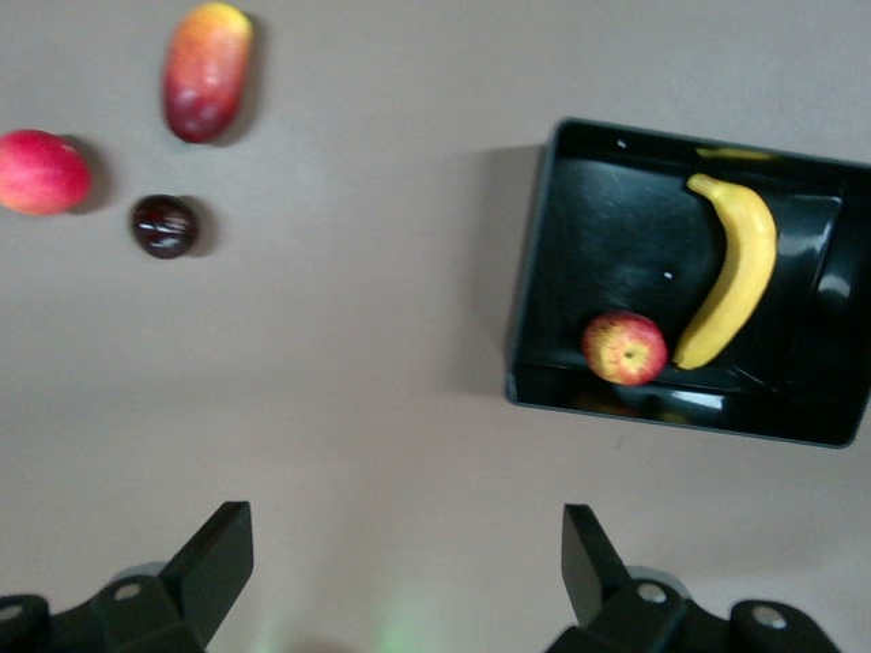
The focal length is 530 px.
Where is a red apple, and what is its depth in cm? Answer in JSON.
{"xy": [44, 173], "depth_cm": 46.5}
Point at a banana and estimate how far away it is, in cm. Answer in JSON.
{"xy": [745, 216], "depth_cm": 48.3}
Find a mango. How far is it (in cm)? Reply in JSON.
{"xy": [210, 46], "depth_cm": 43.9}
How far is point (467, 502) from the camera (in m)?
0.608
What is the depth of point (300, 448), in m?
0.594
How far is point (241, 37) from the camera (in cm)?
45.3
